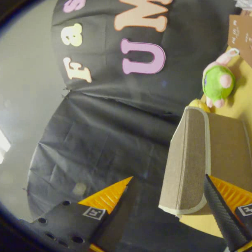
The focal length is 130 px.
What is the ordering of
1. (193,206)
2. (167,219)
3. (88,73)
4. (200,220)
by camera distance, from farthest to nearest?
(88,73) > (167,219) > (200,220) > (193,206)

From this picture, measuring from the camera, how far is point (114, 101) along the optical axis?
1.235 m

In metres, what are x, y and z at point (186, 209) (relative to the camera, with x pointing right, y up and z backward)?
(0.076, -0.144, -0.148)

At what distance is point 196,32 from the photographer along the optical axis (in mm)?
482

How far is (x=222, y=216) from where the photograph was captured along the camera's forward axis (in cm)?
5.5

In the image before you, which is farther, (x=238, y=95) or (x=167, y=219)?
(x=167, y=219)

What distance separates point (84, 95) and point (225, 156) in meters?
1.380

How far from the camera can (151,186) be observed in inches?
31.22

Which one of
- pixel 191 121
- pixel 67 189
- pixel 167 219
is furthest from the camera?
pixel 67 189

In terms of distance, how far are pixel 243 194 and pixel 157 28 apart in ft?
2.822

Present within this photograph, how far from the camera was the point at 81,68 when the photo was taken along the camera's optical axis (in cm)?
110.2

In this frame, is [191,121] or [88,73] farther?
[88,73]

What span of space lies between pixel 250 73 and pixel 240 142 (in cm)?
24.7

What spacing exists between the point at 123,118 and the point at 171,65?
60.4 centimetres

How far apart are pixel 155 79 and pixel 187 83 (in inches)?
9.13

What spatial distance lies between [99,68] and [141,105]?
0.518 m

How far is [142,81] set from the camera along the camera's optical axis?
0.966m

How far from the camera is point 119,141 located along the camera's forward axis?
1.017m

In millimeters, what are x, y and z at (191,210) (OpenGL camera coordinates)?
(83, -146, -145)

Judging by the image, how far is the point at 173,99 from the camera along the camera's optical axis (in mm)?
976

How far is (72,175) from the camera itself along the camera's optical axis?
921mm

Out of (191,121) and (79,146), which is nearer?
(191,121)

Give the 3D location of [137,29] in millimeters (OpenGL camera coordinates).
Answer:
(3, 657, -612)
